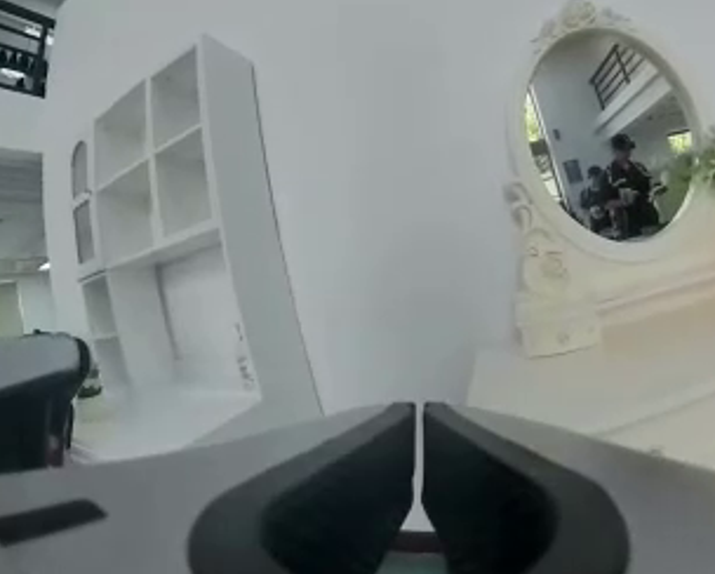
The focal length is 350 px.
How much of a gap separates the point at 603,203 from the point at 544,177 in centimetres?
15.8

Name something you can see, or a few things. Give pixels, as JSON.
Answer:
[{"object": "oval mirror", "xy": [607, 137]}]

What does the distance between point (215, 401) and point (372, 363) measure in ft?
1.547

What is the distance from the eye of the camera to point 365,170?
34.30 inches

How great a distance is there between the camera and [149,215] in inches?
52.88

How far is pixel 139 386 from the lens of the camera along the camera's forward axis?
127.7 centimetres

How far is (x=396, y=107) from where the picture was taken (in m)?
0.821

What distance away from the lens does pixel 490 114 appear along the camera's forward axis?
738 millimetres

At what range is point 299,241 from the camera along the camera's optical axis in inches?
38.13

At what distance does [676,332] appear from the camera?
541 mm

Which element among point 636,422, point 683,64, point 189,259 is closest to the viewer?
point 636,422

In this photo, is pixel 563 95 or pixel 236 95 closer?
pixel 563 95

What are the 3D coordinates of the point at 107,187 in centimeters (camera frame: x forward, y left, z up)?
(120.2, 95.8, 33.8)

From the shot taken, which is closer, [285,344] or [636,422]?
[636,422]

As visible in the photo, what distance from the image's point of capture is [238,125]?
0.960 meters

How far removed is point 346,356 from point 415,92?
0.707 metres

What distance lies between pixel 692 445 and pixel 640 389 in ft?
0.385

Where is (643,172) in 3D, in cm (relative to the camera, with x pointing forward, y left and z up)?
(65.4, -68.2, 25.5)
